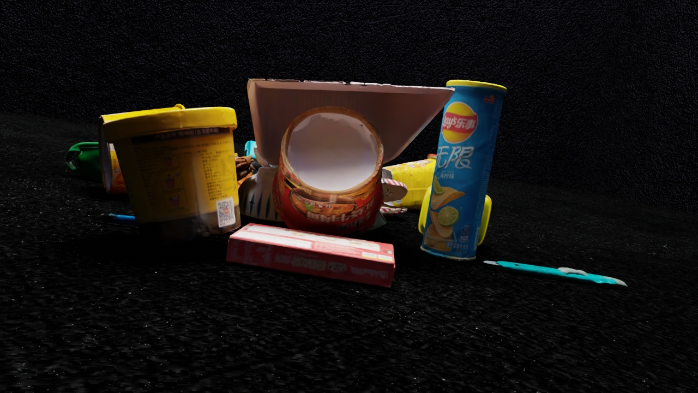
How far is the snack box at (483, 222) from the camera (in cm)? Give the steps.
Edge pixels: (420, 207), (489, 221)
Physical size across the line of sight ≈ 9.7 cm
Size in the image = √((489 − 420)² + (221 − 207)²) = 70 px
Focal length ≈ 500 px
Depth = focal length × physical size ÷ size in the image = 500 × 9.7 ÷ 70 = 69.3 cm
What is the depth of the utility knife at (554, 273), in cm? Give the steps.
Edge pixels: (485, 260), (624, 282)
Physical size across the line of sight ≈ 16.4 cm
Size in the image = √((624 − 485)² + (282 − 260)²) = 141 px
Depth = focal length × physical size ÷ size in the image = 500 × 16.4 ÷ 141 = 58.2 cm
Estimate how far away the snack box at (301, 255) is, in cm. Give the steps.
Edge pixels: (228, 239), (395, 267)
Physical size across the line of sight ≈ 16.3 cm
Size in the image = √((395 − 228)² + (267 − 239)²) = 169 px
Depth = focal length × physical size ÷ size in the image = 500 × 16.3 ÷ 169 = 48.2 cm
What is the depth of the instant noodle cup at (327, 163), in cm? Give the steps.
Edge pixels: (327, 106), (327, 234)
Physical size across the line of sight ≈ 14.6 cm
Size in the image = 234 − 106 = 128 px
Depth = focal length × physical size ÷ size in the image = 500 × 14.6 ÷ 128 = 57.0 cm
